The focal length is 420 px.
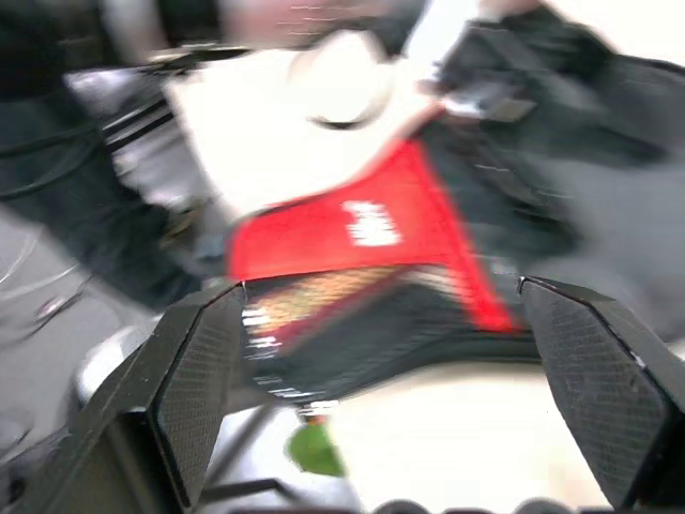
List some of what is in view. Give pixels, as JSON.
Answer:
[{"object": "mesh", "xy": [321, 292]}]

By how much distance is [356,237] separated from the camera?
24.2cm

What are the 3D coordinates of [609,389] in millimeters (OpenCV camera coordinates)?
(46, 22, 70)

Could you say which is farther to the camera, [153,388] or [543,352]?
[543,352]

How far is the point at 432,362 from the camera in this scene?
0.689 feet

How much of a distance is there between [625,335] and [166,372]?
7.4 cm

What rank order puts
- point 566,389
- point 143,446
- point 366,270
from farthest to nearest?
point 366,270, point 566,389, point 143,446

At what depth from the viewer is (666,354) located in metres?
0.065

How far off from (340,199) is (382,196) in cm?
2.6

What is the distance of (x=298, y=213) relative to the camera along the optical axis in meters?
0.263

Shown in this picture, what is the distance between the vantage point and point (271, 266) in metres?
0.237

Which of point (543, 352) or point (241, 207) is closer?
point (543, 352)

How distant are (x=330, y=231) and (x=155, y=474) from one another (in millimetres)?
192

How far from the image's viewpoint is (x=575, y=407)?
0.081m

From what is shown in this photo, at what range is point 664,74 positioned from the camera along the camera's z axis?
9.38 inches

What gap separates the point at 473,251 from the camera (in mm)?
225

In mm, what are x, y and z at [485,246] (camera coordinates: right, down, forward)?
(79, -6, 225)

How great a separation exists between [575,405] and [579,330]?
0.050 ft
